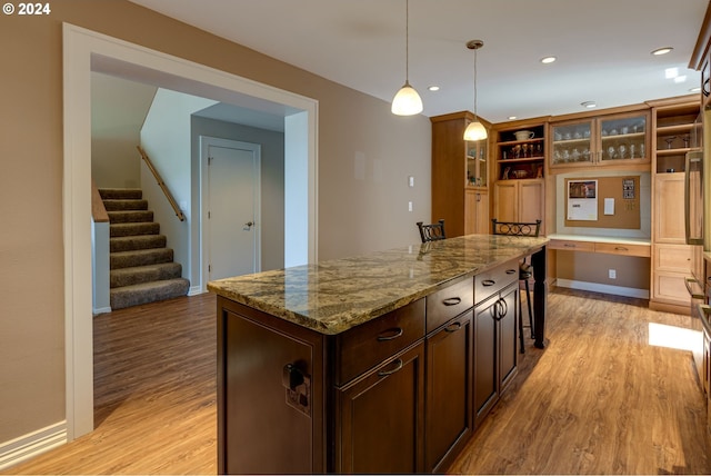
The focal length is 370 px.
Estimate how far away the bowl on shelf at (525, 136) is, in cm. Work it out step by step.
Endpoints: (514, 136), (535, 134)
Actual size ≈ 30.2 cm
Apparent size = √((535 − 514)² + (136 − 134)²) = 21 px
Distance from the camera = focal length × actual size ÷ apparent size = 370 × 30.2 ÷ 21 = 532.1 cm
